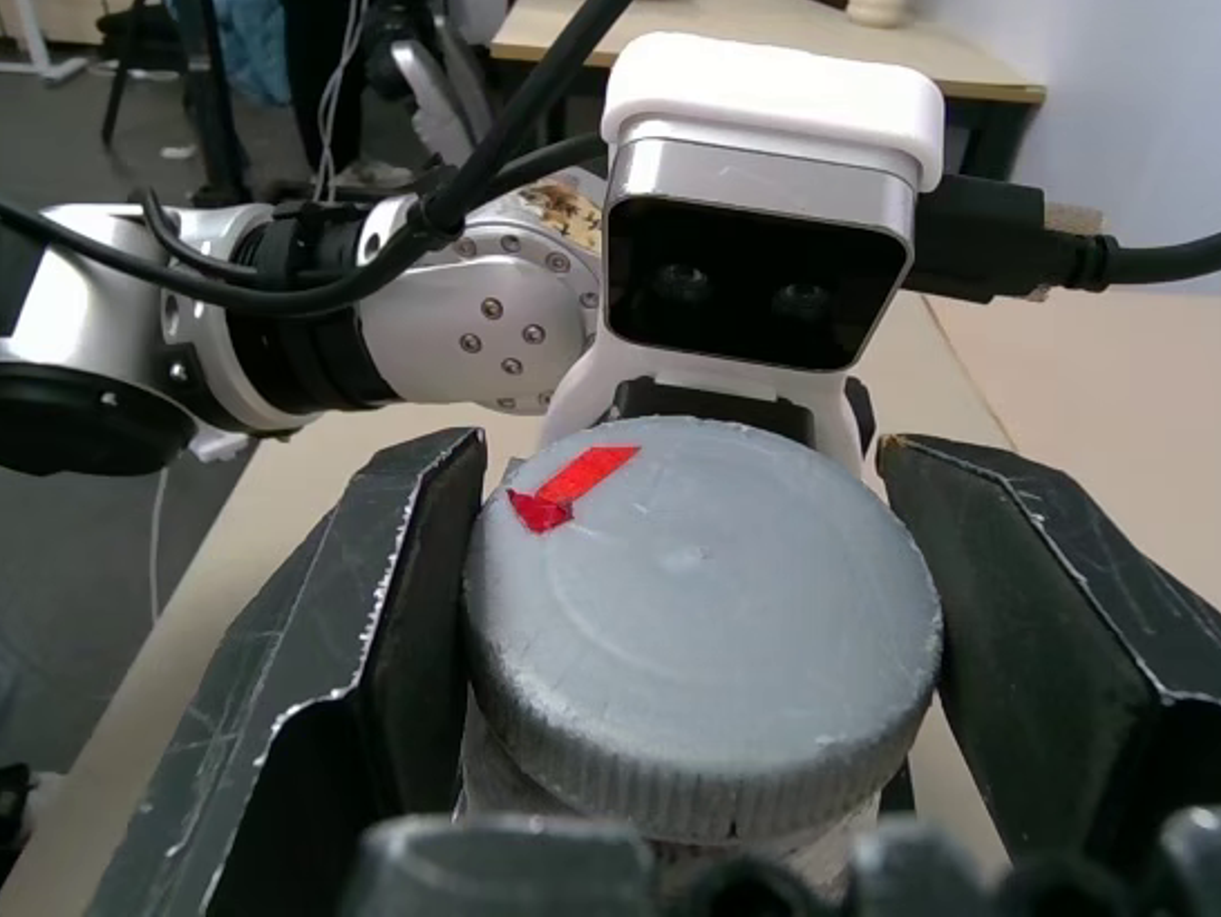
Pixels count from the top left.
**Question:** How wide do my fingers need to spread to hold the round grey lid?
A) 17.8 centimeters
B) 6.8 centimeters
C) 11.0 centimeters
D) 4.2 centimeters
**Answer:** D

